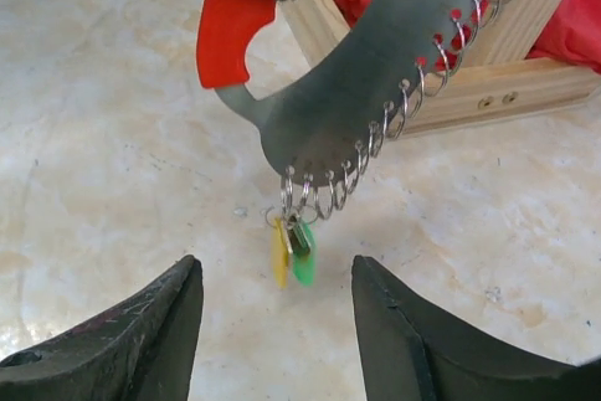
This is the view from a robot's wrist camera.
1. If two balls were rolled at equal speed straight from the camera, one to the red plastic handle @ (236, 9) and one to the yellow tag @ (281, 263), which object would be hit first, the red plastic handle @ (236, 9) or the yellow tag @ (281, 263)?
the red plastic handle
2. If you moved straight from the lens to each object at the same pace, which trip, to the yellow tag @ (281, 263) or the red plastic handle @ (236, 9), would be slower?
the yellow tag
